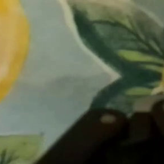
1. Guess how far the spot at <29, 84> is from the lens.
0.179 metres
2. What's the z-distance of the spot at <33, 93> from the camera?
0.180 metres
3. Pick the nearer of the spot at <145, 131> and the spot at <41, 97>.
The spot at <145, 131>
